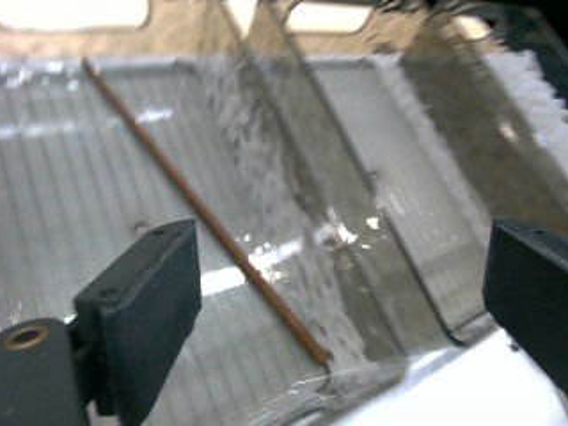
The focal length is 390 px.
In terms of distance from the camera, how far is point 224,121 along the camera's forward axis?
27.4cm

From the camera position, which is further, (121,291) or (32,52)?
(32,52)

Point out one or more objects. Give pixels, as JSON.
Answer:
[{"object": "brown chopstick", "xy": [203, 213]}]

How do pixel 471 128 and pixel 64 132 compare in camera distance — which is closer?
pixel 64 132

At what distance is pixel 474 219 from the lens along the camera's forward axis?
328 mm

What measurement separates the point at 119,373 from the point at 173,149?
0.702 ft

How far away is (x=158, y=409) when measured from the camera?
0.195 meters

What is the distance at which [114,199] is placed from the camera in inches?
9.29

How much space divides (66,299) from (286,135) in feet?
0.464

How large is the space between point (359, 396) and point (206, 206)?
14.2 centimetres

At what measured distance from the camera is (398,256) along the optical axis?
0.645 ft

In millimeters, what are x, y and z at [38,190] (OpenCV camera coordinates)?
(-137, -12, 225)

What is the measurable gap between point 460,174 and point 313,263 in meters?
0.196

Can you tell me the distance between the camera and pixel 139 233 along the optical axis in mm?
232

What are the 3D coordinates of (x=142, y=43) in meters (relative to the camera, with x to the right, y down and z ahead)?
(-0.098, -0.119, 0.277)

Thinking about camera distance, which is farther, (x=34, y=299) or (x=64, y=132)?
(x=64, y=132)

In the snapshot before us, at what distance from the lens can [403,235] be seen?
0.298 metres

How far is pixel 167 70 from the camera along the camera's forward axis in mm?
294
